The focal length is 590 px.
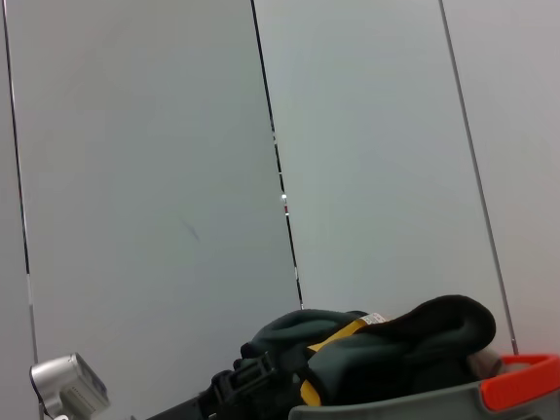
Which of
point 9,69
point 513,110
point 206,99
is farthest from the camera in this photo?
point 206,99

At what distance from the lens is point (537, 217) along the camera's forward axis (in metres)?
0.578

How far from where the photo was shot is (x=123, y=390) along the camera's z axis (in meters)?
0.847

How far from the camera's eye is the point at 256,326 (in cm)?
95.7

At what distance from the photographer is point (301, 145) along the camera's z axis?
3.166 ft

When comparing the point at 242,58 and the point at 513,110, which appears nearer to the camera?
the point at 513,110

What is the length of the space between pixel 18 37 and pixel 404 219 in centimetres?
62.4

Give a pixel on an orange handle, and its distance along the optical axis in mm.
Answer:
[522, 380], 485 mm

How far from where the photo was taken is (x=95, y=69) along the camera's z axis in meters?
0.932

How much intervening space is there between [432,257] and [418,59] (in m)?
0.237

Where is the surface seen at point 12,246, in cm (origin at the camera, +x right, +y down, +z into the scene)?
(-37.1, 5.0, 82.2)

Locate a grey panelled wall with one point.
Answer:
(154, 179)

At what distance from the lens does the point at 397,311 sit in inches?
30.17

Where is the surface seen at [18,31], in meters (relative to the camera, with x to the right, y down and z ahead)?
(-0.388, -0.265, 0.889)

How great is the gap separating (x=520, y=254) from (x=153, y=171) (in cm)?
57.1

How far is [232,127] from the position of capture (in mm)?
1018

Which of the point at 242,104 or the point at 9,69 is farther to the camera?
the point at 242,104

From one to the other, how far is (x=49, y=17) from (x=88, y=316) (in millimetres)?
459

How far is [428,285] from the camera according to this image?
0.716 meters

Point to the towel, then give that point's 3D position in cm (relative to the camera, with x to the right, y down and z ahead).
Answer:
[389, 346], at (9.6, 12.0, 51.9)
